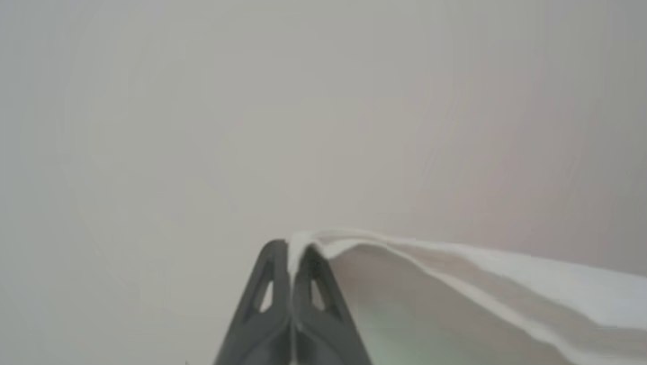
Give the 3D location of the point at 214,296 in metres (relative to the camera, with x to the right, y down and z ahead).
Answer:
(-0.083, 0.087, 0.334)

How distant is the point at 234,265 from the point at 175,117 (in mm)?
120

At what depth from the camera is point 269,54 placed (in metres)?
0.330

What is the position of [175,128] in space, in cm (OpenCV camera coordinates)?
(-11.1, -4.1, 32.5)

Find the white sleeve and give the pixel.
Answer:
(534, 299)

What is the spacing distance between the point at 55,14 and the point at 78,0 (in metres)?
0.020

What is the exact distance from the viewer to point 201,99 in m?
0.326

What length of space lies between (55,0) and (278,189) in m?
0.212

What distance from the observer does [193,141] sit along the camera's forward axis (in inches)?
12.94

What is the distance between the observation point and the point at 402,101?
367 millimetres

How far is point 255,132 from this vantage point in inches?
13.36

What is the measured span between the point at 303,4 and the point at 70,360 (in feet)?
1.110

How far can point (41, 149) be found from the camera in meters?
0.315

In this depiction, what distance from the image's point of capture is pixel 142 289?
13.35 inches

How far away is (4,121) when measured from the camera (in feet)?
1.010
